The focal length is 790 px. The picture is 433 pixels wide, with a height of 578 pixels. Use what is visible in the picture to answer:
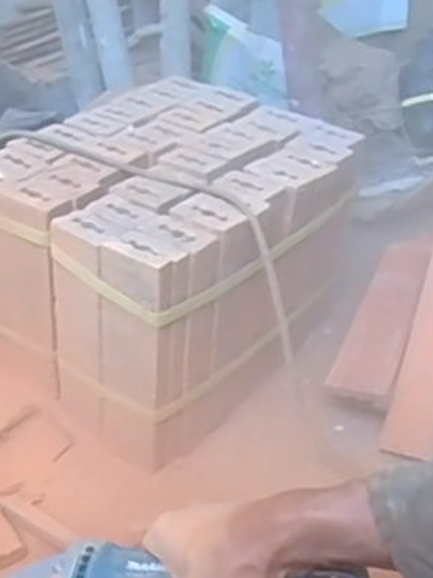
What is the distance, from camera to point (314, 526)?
0.429 meters

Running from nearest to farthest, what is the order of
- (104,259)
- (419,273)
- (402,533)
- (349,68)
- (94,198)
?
1. (402,533)
2. (104,259)
3. (94,198)
4. (419,273)
5. (349,68)

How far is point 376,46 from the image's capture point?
152.1 cm

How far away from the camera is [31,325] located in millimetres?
801

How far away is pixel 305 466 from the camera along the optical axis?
0.780 meters

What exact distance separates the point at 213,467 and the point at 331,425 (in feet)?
0.461

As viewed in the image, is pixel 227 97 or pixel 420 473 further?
pixel 227 97

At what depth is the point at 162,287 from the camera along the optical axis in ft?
2.132

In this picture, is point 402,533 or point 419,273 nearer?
point 402,533

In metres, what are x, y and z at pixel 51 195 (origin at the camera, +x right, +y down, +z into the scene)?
(-0.154, -0.087, 0.732)

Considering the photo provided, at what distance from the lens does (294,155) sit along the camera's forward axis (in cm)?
82.7

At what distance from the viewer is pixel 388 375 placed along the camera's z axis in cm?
81.9

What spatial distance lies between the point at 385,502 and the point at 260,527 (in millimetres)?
79

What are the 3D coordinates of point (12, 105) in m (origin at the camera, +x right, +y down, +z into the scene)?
(-0.299, -0.267, 1.148)

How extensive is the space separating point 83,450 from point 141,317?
0.614 ft

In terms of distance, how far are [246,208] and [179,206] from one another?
6.0 centimetres

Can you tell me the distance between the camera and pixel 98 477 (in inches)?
29.59

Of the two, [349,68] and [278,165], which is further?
[349,68]

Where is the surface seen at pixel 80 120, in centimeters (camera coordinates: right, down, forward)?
(-14.9, -18.4, 86.2)

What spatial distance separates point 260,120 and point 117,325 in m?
0.321

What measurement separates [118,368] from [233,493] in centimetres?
16.7

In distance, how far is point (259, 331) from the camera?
2.544 feet

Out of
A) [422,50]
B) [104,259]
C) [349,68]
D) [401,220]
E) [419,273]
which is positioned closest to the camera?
[104,259]
